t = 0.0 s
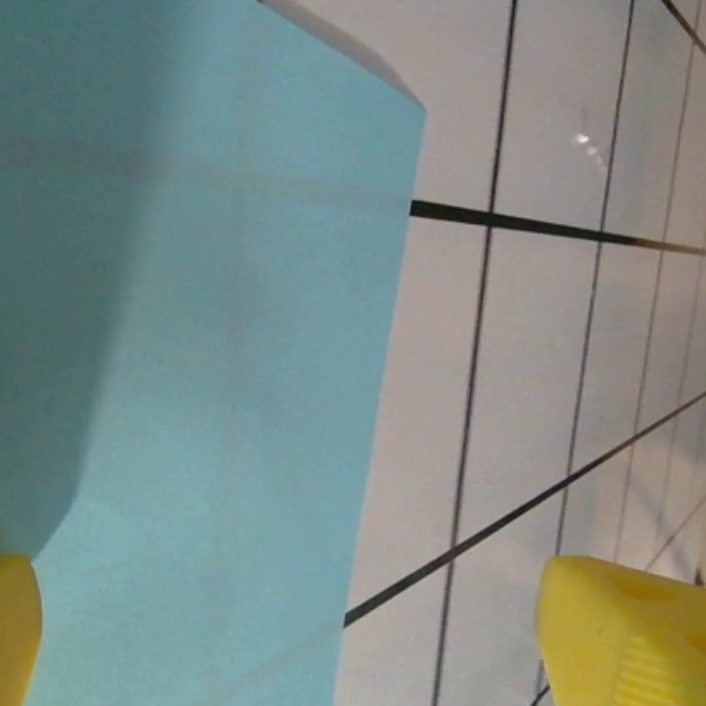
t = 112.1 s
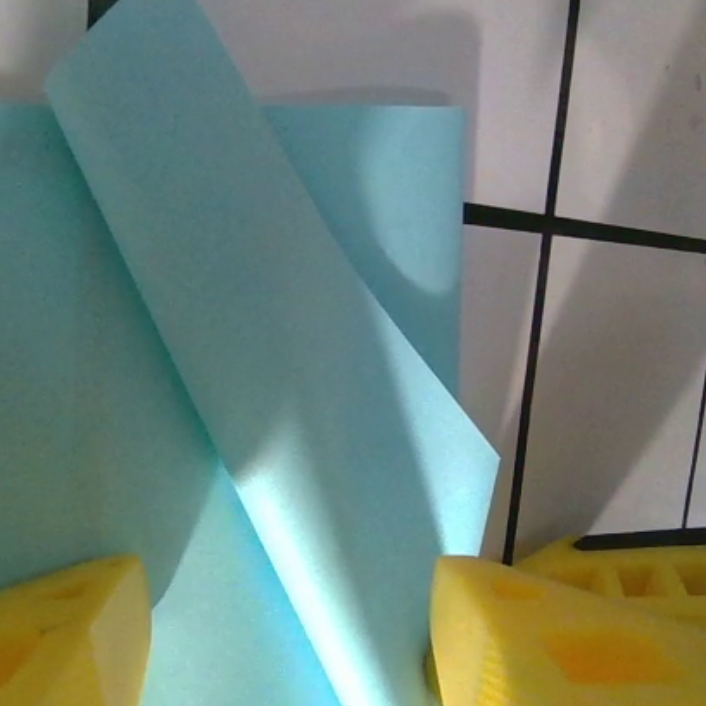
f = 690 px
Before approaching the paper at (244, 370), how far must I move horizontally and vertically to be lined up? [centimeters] 1 centimeter left and 3 centimeters up should do it.
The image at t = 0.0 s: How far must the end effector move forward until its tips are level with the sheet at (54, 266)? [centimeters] 2 centimeters more.
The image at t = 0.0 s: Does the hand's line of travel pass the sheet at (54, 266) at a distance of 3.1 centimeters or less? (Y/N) N
